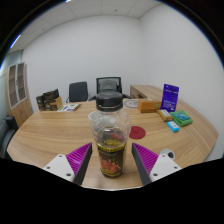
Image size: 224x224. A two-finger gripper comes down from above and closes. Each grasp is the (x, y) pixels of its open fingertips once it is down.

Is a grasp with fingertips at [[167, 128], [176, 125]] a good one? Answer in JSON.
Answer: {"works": true}

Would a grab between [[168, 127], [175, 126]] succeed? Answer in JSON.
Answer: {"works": true}

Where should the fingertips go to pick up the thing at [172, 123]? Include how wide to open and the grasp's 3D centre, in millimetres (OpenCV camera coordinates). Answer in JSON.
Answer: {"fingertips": [[170, 132], [180, 128]], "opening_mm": 84, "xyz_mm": [328, 99, 356]}

